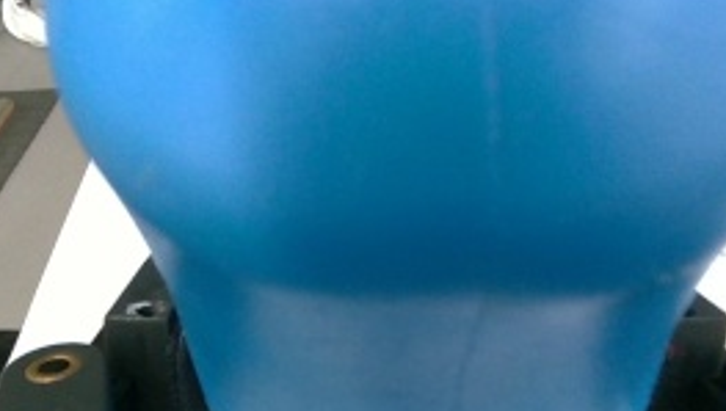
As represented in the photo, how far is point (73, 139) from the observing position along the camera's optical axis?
143.8 cm

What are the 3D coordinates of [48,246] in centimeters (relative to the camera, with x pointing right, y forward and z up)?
(-63.3, 116.8, -8.3)

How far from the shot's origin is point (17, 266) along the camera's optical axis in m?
1.132

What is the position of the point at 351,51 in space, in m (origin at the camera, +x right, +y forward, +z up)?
(-0.001, 0.037, 0.010)

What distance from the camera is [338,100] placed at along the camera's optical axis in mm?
38

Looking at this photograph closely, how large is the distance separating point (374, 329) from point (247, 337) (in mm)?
12

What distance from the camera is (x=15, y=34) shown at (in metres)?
1.837

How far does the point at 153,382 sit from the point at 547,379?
0.046 metres

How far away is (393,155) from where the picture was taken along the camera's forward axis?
0.039 meters

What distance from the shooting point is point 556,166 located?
0.040 metres

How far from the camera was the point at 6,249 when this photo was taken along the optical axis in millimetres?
1165

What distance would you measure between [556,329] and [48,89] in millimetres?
1830

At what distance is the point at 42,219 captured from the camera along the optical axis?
122.7 centimetres

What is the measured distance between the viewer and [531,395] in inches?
2.10

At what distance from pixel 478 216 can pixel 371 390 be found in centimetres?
2.0

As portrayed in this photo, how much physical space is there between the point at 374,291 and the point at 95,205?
0.839 feet

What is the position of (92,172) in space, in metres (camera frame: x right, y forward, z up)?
(-0.133, 0.288, 0.016)
